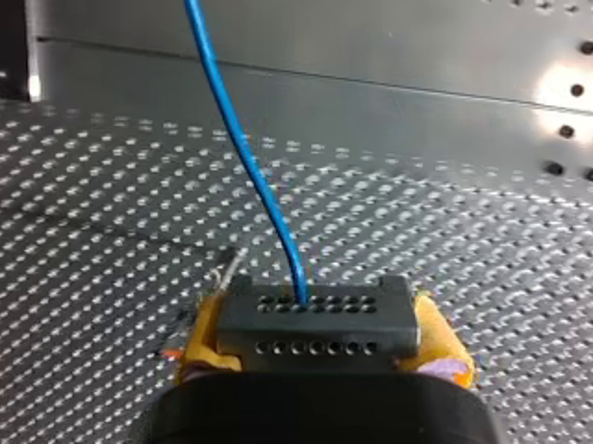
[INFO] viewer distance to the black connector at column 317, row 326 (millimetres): 111
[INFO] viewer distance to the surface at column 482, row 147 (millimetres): 436
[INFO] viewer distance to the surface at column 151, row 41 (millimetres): 435
